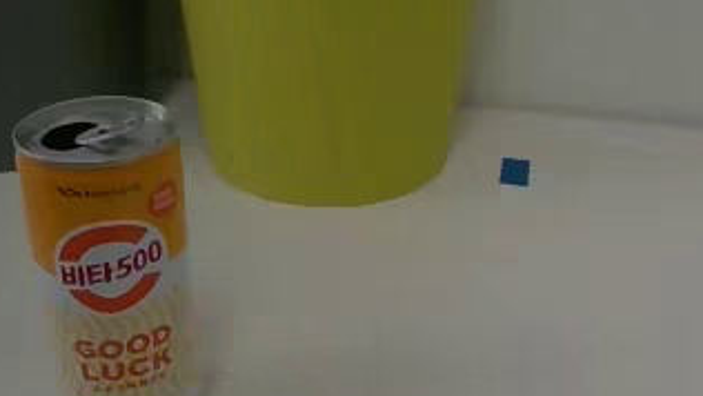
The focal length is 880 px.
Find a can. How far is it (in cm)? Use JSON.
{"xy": [103, 201], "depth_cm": 28.0}
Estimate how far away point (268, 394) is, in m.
0.378
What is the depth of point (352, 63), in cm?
47.6
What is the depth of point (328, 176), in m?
0.512
